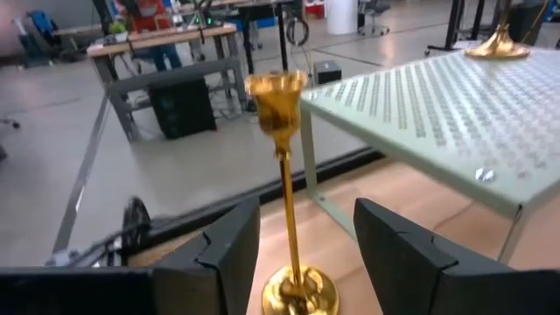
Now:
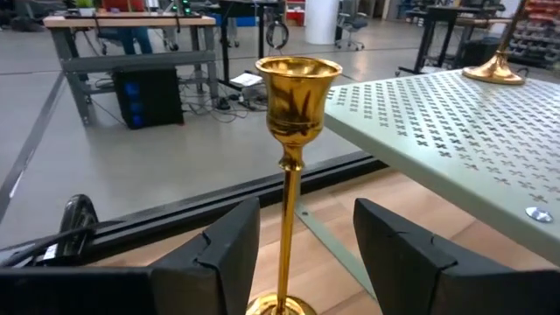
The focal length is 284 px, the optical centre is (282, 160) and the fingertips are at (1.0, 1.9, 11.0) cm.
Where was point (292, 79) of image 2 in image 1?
[271, 94]
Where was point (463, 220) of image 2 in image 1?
[464, 200]
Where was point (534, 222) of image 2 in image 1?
[481, 183]
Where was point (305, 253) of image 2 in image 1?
[323, 233]
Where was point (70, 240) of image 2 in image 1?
[130, 233]
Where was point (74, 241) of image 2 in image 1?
[134, 234]
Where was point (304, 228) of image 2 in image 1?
[321, 212]
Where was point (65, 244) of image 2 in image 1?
[127, 236]
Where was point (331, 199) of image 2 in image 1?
[346, 185]
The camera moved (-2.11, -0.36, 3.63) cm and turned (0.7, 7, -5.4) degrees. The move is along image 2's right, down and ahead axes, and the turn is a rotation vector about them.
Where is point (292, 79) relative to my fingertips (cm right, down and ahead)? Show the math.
In image 1: (271, 94)
Lens distortion: small
Without the rotation = (271, 94) rotated by (-0.7, -7, 5.4) degrees = (242, 95)
Parallax in x = 242 - 292 = -50 px
Pixels from centre = 242 - 282 = -40 px
Depth = (focal length · move right - pixels from centre · move ahead) / parallax = (284 · (-2.11) - (-40) · 3.63) / (-50) = (-599.24 - (-145.2)) / (-50) = -454.04 / (-50) = 9.1 cm
Right of the camera = (x - centre x) · depth / focal length = (292 - 282) · 9.1 / 284 = 0.3 cm
Down from the camera = (y - centre y) · depth / focal length = (79 - 160) · 9.1 / 284 = -2.6 cm
Offset = (right, down, depth) - fingertips = (0.3, -2.6, 9.1) - (1.0, 1.9, 11.0) = (-0.7, -4.5, -1.9) cm
If I closed now, would that point be between the fingertips? no
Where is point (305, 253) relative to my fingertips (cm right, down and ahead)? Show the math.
In image 1: (323, 233)
Lens distortion: small
Without the rotation = (323, 233) rotated by (-0.7, -7, 5.4) degrees = (281, 238)
Parallax in x = 281 - 305 = -24 px
Pixels from centre = 281 - 282 = -1 px
Depth = (focal length · move right - pixels from centre · move ahead) / parallax = (284 · (-2.11) - (-1) · 3.63) / (-24) = (-599.24 - (-3.63)) / (-24) = -595.61 / (-24) = 24.8 cm
Right of the camera = (x - centre x) · depth / focal length = (305 - 282) · 24.8 / 284 = 2.0 cm
Down from the camera = (y - centre y) · depth / focal length = (253 - 160) · 24.8 / 284 = 8.1 cm
Offset = (right, down, depth) - fingertips = (2.0, 8.1, 24.8) - (1.0, 1.9, 11.0) = (1.0, 6.2, 13.8) cm
If I closed now, would that point be between the fingertips? no
